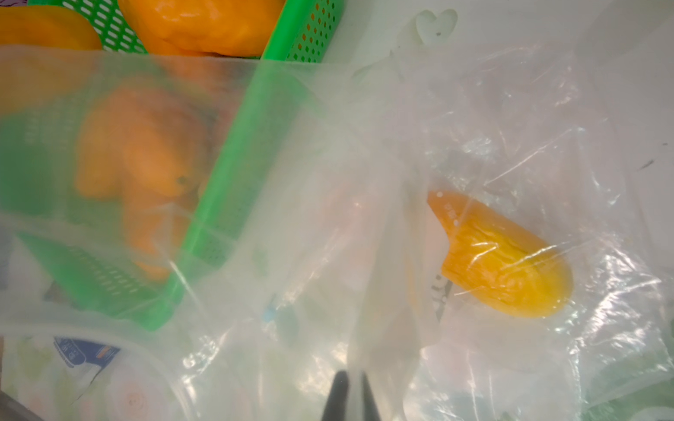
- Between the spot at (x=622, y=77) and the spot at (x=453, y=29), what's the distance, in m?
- 0.125 m
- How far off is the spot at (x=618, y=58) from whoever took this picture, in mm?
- 201 mm
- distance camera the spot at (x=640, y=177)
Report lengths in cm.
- 19.5 cm
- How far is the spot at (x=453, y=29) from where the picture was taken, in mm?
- 240 mm
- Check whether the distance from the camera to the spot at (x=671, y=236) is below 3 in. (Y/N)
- N
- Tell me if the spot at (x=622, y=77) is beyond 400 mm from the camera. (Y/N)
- N
